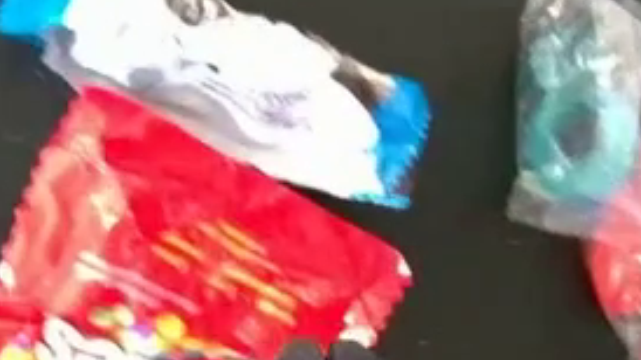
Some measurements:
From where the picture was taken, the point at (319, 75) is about sixteen centimetres away.
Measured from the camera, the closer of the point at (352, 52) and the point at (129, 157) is the point at (129, 157).
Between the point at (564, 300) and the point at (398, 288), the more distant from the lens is the point at (564, 300).
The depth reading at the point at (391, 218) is eighteen centimetres.
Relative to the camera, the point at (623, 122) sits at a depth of nineteen centimetres.
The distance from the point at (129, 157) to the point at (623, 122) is twelve centimetres.
